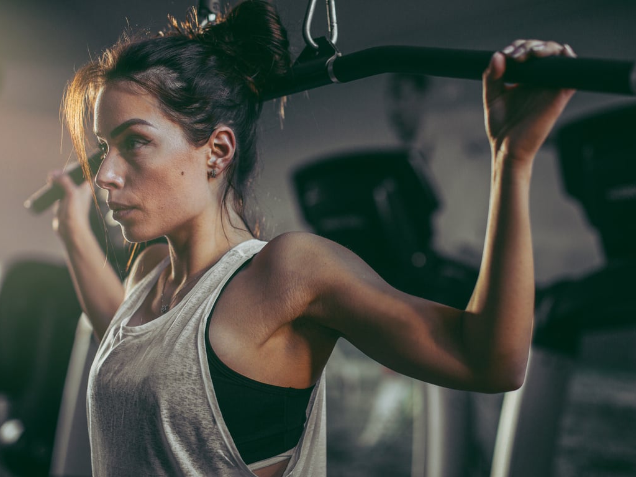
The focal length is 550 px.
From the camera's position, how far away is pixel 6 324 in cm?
159

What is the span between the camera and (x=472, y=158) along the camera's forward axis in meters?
3.10

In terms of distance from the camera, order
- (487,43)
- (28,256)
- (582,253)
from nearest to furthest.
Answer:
(28,256) < (487,43) < (582,253)

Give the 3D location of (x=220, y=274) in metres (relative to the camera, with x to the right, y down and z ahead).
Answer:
(-0.12, 0.04, 0.67)

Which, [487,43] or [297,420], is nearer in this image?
[297,420]

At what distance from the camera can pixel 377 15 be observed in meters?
0.85

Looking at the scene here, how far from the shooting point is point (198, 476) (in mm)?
605

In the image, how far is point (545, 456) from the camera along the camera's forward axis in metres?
1.18

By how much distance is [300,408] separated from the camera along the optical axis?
0.67m

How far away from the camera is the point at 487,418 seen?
204cm

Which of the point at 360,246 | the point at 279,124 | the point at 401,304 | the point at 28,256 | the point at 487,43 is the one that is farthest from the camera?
the point at 487,43

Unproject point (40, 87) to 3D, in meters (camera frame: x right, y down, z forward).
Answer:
(-0.49, -0.27, 0.98)

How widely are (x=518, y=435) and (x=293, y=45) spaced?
0.95 meters

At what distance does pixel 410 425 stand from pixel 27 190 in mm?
2728

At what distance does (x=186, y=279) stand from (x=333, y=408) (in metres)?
2.87

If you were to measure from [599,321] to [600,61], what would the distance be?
96cm

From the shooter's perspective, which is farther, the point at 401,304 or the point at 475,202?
the point at 475,202

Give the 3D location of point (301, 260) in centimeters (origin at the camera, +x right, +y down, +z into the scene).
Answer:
(-2, 2, 60)

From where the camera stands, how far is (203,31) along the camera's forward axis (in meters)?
0.71

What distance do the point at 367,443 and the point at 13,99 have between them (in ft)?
8.23

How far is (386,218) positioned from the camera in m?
1.35

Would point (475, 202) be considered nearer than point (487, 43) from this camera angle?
No

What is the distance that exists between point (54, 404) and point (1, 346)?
24cm
